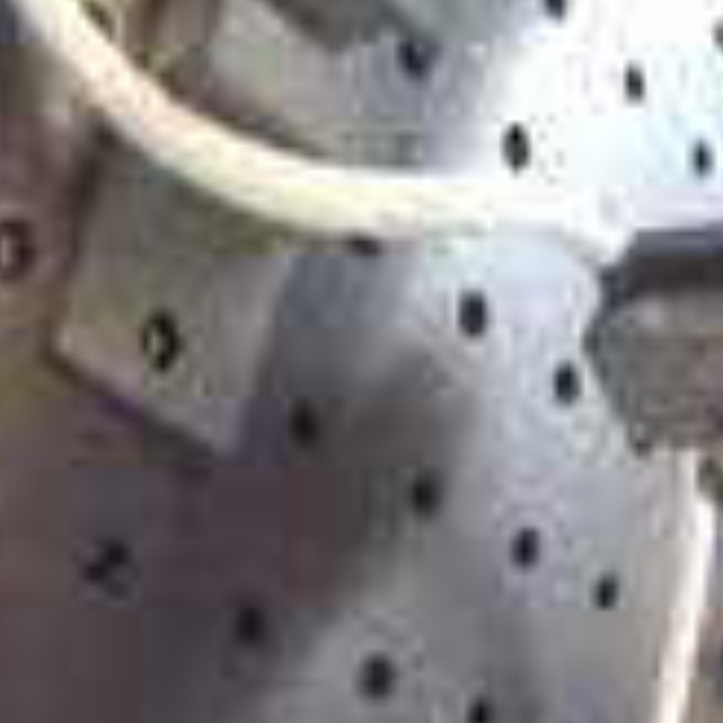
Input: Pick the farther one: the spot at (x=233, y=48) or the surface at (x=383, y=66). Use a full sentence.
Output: Comparing the spot at (x=233, y=48) with the surface at (x=383, y=66), the object at greater depth is the surface at (x=383, y=66).
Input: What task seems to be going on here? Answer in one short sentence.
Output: It looks like a cable is being routed or held in place, though the exact task isn't clear.
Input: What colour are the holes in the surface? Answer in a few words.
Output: Mostly dark, almost black
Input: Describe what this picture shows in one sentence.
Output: A blurry close-up shows a pale cord curving over a metal surface dotted with rows of holes, with a flat grey bracket-like piece on the left and a grey angular block on the right.
